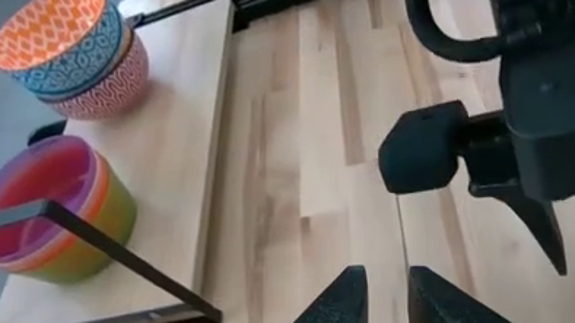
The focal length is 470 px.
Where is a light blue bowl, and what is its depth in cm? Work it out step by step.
Location: (59, 79)
Edges: (33, 92), (122, 28)
Size in pixels = sqrt((122 - 33)^2 + (92 - 28)^2) = 110 px
True size: about 10.0 cm
Depth = focal length * true size / size in pixels = 470 * 10.0 / 110 = 42.7 cm
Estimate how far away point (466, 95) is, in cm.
43.3
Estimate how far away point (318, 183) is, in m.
0.429
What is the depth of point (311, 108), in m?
0.488
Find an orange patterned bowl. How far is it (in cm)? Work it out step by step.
Location: (59, 38)
Edges: (13, 76), (112, 6)
Size in pixels = sqrt((112 - 13)^2 + (76 - 6)^2) = 121 px
True size: about 10.6 cm
Depth = focal length * true size / size in pixels = 470 * 10.6 / 121 = 41.2 cm
